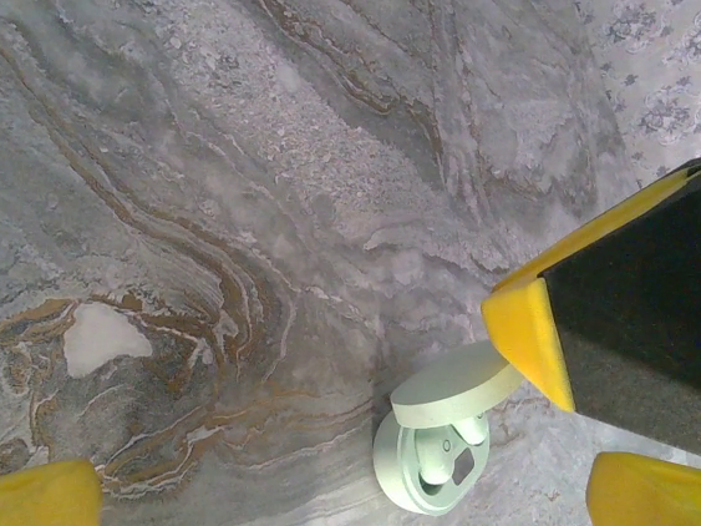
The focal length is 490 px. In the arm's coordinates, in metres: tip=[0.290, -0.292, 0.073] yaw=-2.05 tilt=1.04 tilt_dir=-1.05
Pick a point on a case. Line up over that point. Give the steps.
Case: at (415, 480)
Going straight down, the gripper lands at: (199, 482)
Offset right in the image ≈ 0.069 m
Offset up in the image ≈ 0.001 m
Image right, in the arm's axes = (cos(yaw), sin(yaw)) = (cos(-2.05), sin(-2.05)) = (-0.461, -0.887)
Image up, in the arm's axes = (-sin(yaw), cos(yaw)) = (0.887, -0.461)
Move = offset right × image right + offset up × image up = 0.069 × (-0.461, -0.887) + 0.001 × (0.887, -0.461) = (-0.031, -0.062) m
New position = tip + move = (0.290, -0.292) + (-0.031, -0.062) = (0.259, -0.354) m
Length of the move = √((-0.031)² + (-0.062)²) = 0.069 m
Lined up before the move (within 0.02 m)? 0.069 ≥ 0.02, so no
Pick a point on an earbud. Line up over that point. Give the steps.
Earbud: at (438, 451)
Going straight down, the gripper lands at: (199, 482)
Offset right in the image ≈ 0.076 m
Offset up in the image ≈ 0.010 m
Image right, in the arm's axes = (cos(yaw), sin(yaw)) = (cos(-2.05), sin(-2.05)) = (-0.461, -0.887)
Image up, in the arm's axes = (-sin(yaw), cos(yaw)) = (0.887, -0.461)
Move = offset right × image right + offset up × image up = 0.076 × (-0.461, -0.887) + 0.010 × (0.887, -0.461) = (-0.026, -0.072) m
New position = tip + move = (0.290, -0.292) + (-0.026, -0.072) = (0.264, -0.364) m
Length of the move = √((-0.026)² + (-0.072)²) = 0.077 m
Lined up before the move (within 0.02 m)? 0.077 ≥ 0.02, so no
